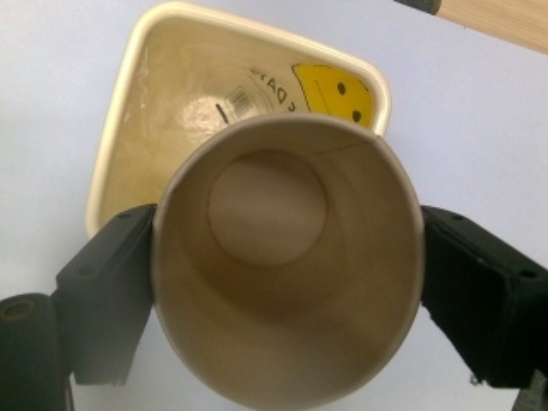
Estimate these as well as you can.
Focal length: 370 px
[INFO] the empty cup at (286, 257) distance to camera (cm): 16.9
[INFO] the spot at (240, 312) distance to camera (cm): 12.0
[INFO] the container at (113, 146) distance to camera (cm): 21.2
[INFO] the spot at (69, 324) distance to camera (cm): 6.4
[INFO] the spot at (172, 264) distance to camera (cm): 9.4
